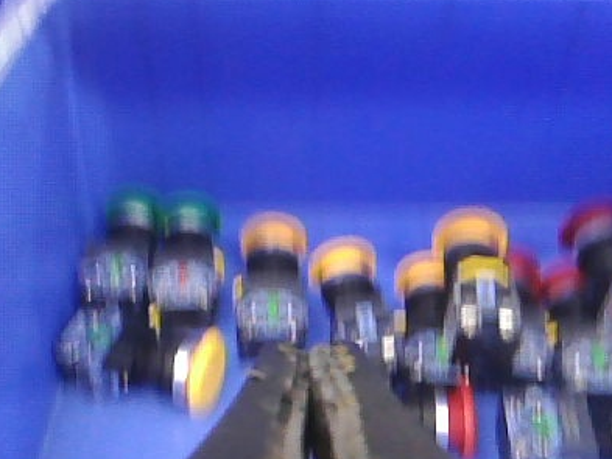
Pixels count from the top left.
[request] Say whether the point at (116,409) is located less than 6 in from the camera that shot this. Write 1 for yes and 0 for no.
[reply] 0
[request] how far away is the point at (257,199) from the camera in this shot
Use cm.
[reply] Roughly 47 cm
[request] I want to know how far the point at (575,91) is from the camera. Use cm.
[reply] Roughly 42 cm
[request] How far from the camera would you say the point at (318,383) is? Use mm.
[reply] Roughly 105 mm
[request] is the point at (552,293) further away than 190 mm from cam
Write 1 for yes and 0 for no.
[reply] 1
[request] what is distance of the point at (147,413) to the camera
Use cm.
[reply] Roughly 37 cm
